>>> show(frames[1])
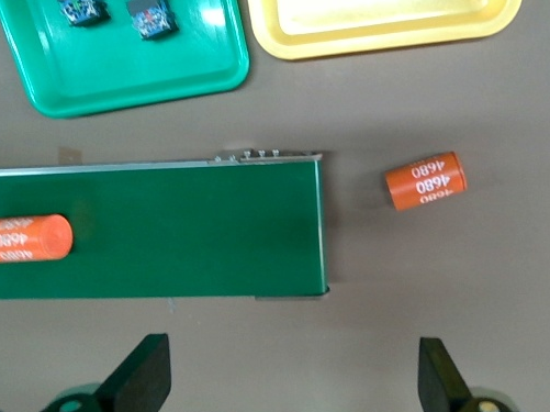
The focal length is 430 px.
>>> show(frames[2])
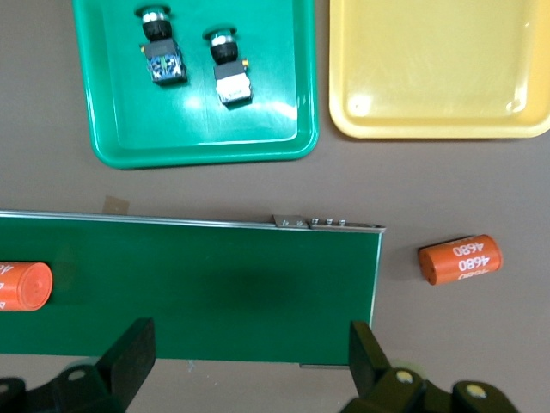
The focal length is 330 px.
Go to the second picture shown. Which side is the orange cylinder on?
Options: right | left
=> right
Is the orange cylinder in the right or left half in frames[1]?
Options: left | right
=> right
